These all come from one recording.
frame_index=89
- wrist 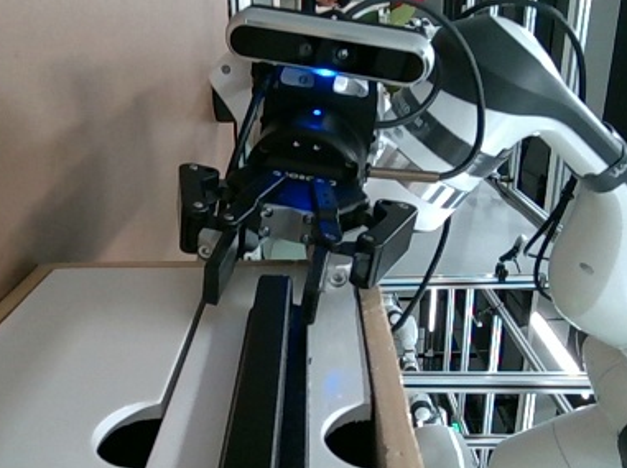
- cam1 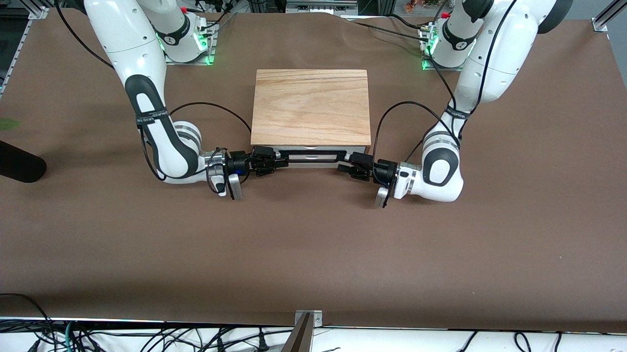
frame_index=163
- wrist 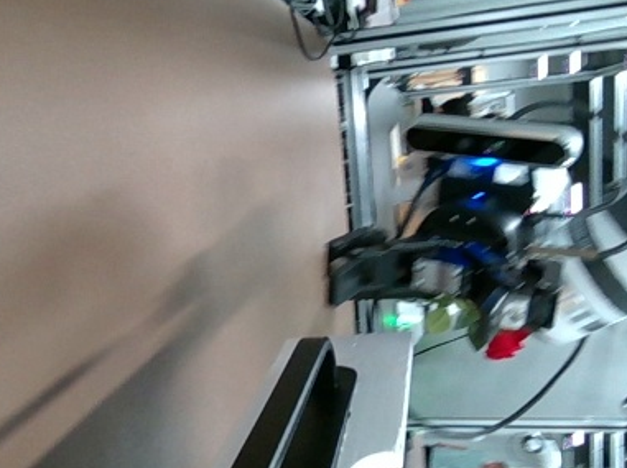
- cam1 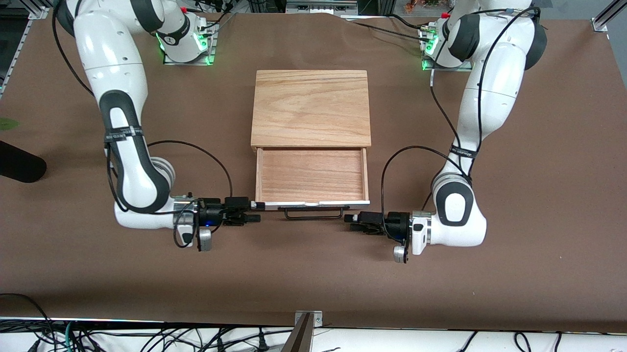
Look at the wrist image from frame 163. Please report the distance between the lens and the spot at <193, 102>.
57.5 cm.
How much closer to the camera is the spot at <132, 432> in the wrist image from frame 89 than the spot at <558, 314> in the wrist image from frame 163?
34.9 cm.
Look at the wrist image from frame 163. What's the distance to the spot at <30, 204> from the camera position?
32.6 cm.
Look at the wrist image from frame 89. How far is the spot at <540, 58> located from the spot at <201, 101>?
62.3 cm.
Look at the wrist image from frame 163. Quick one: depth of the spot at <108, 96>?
41.8 cm.
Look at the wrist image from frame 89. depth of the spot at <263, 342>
22.6 cm.
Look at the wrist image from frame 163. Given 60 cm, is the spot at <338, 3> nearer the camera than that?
No.
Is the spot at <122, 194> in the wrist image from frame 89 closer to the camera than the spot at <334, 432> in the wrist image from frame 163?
No.
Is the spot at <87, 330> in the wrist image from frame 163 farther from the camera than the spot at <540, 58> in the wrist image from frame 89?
No.
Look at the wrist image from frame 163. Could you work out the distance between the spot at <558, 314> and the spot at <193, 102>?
38.2 cm.
